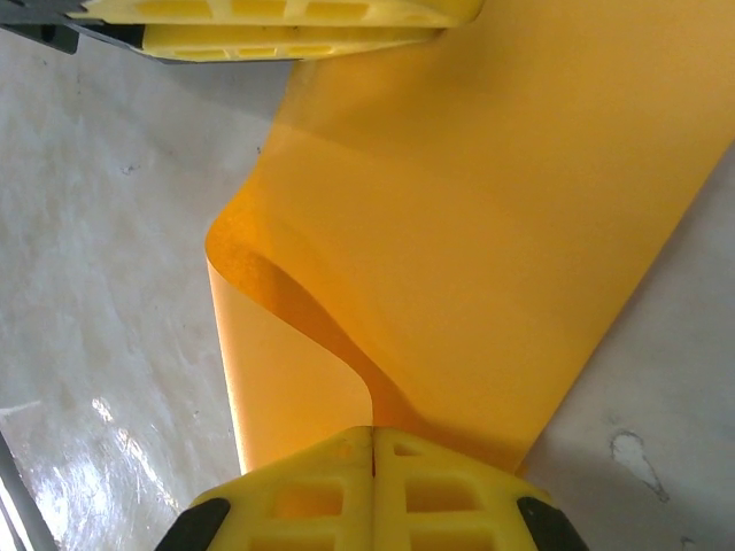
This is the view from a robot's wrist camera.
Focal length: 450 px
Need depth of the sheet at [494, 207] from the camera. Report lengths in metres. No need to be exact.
about 0.09 m
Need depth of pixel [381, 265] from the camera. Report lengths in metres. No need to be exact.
about 0.10 m
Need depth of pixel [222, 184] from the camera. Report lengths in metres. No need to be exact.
about 0.14 m
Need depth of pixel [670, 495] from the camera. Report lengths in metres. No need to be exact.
about 0.08 m
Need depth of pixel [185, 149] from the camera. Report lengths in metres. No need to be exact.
about 0.15 m
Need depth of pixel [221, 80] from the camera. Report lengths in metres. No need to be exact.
about 0.14 m
